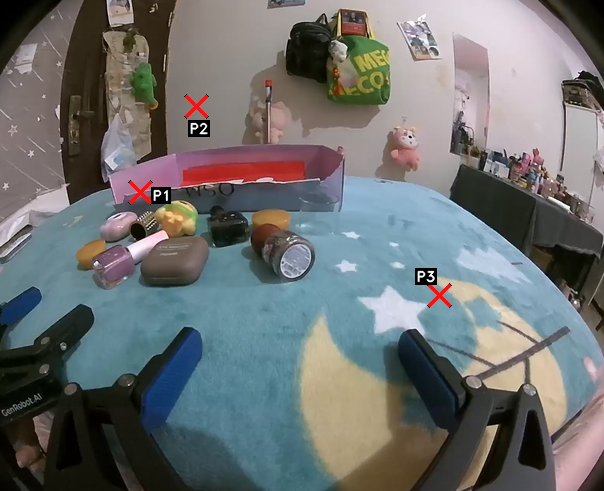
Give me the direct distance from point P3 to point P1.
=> Just about 32.5 cm.
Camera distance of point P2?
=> It's roughly 113.0 cm from the lens.
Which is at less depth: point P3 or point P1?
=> point P3
